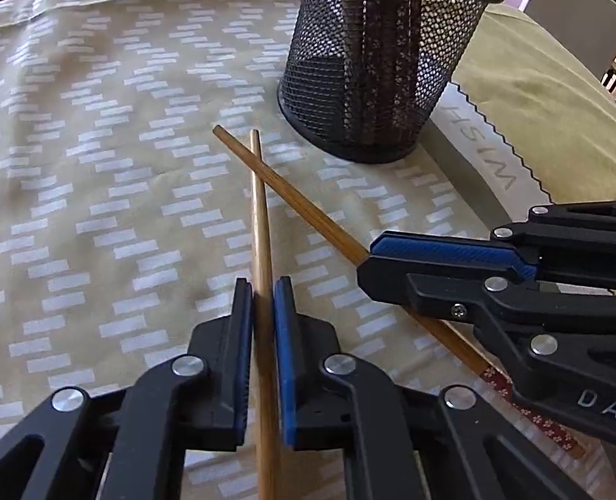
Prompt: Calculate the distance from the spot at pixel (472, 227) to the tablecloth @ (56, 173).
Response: 0.191 m

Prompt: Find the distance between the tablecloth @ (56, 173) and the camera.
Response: 0.136 m

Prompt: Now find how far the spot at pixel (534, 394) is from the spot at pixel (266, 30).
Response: 0.239 m

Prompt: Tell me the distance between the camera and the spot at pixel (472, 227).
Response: 0.179 m

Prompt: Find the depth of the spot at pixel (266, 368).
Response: 0.116 m

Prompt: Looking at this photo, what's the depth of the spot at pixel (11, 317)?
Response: 0.105 m

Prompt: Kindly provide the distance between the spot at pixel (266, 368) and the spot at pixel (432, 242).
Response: 0.068 m

